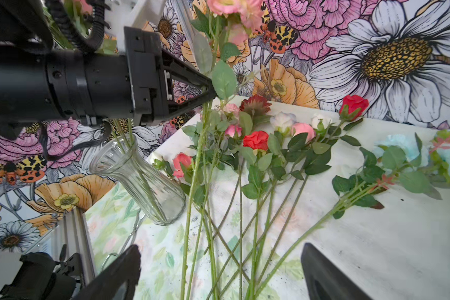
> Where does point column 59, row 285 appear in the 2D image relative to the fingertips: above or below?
below
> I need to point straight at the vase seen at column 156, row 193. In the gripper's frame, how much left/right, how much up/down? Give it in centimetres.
14.2 cm to the left; 15.8 cm down
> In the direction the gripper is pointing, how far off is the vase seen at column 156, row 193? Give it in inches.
9.5 in
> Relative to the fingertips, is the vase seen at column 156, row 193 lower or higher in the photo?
higher
